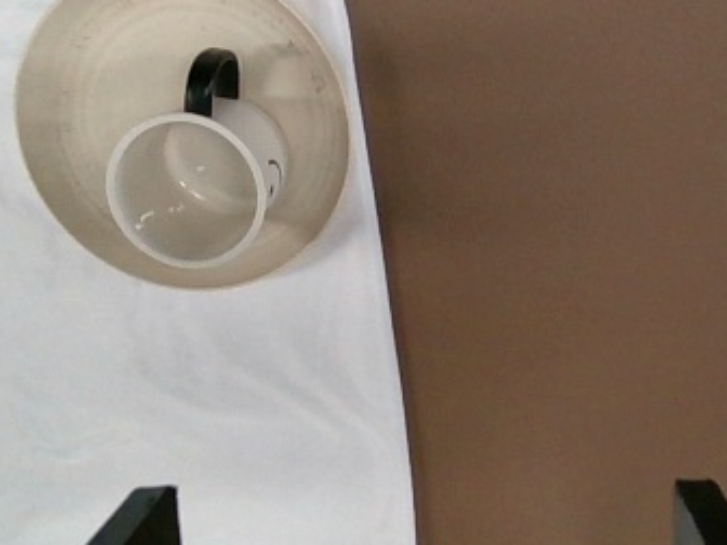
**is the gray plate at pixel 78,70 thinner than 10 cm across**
No.

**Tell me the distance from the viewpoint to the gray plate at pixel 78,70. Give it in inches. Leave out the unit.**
22.1

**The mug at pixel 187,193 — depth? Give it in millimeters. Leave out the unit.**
581

